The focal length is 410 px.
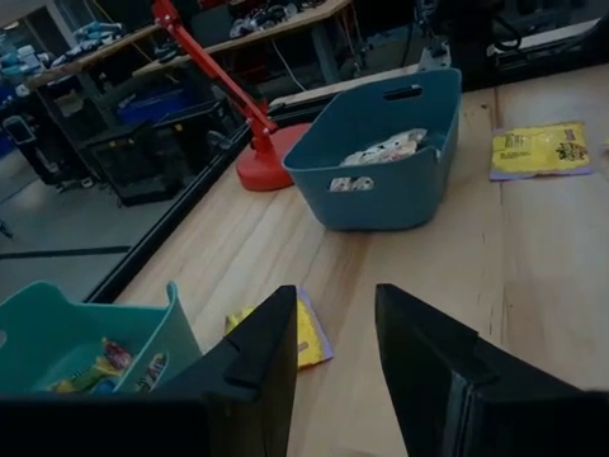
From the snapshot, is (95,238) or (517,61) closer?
(517,61)

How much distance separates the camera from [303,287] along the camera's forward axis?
362mm

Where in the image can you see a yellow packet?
(303, 333)

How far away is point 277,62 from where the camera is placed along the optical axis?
123.52 inches

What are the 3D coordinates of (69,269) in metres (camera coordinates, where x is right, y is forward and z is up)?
(-1.455, 2.483, -0.255)

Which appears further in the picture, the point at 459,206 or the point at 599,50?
the point at 599,50

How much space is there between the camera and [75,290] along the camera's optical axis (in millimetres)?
2252

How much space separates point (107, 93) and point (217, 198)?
3.197m

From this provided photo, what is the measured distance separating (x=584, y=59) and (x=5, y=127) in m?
4.127

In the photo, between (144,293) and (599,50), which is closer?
(144,293)

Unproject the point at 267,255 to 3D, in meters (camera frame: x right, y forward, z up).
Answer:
(-0.038, 0.419, -0.028)

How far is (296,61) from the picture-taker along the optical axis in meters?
3.038

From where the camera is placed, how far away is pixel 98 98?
3158 millimetres

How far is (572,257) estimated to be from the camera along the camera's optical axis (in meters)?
0.292

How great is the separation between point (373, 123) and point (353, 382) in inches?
13.36

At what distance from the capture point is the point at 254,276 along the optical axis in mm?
400

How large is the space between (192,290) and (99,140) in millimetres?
2780

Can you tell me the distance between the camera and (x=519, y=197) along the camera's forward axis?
1.191 ft
